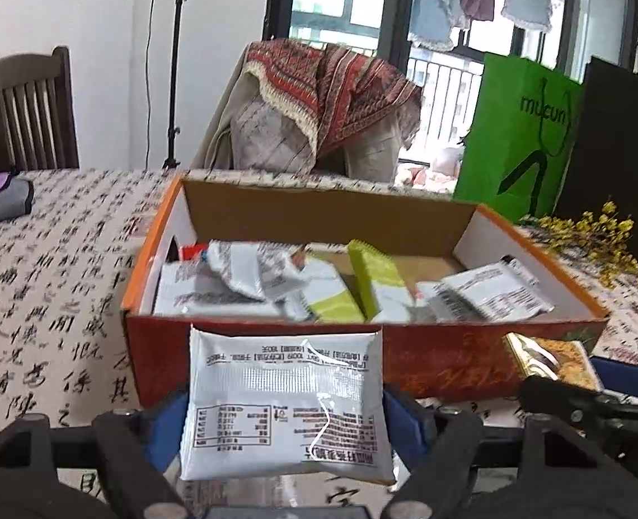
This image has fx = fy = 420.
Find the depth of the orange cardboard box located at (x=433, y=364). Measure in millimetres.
233 millimetres
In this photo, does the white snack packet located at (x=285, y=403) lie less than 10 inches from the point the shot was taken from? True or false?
True
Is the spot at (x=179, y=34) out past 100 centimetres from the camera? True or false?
True
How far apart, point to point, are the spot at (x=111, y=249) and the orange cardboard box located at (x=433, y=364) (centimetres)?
31.7 centimetres
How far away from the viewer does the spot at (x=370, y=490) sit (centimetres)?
19.3 centimetres
